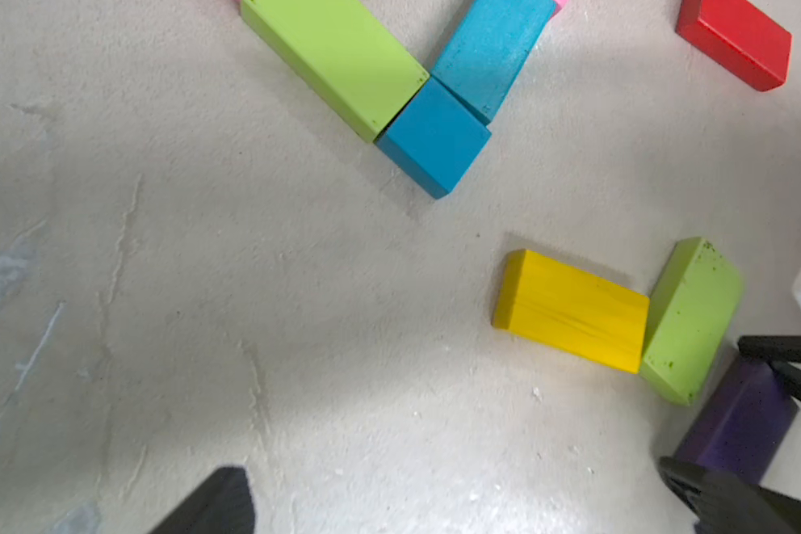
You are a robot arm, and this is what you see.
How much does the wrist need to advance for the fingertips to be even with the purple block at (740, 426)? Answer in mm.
Looks like 96 millimetres.
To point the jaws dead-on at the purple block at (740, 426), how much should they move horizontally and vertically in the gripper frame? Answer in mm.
In gripper coordinates, pointing the fingers straight at the purple block at (740, 426) calls for a shift of 107 millimetres to the right and 93 millimetres down.
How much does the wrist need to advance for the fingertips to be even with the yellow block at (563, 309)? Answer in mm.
Looks like 98 millimetres.
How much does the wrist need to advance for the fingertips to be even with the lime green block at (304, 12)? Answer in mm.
Looks like 123 millimetres.
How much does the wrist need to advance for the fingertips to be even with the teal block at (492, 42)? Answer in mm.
Looks like 149 millimetres.
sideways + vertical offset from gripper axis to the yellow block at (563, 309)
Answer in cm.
To center the yellow block at (563, 309) on the tool axis, the gripper moves 3.0 centimetres to the right and 3.9 centimetres down.
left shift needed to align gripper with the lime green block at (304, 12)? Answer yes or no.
yes
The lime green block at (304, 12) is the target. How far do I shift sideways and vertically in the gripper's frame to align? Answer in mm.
It's 59 millimetres to the left and 57 millimetres up in the gripper's frame.
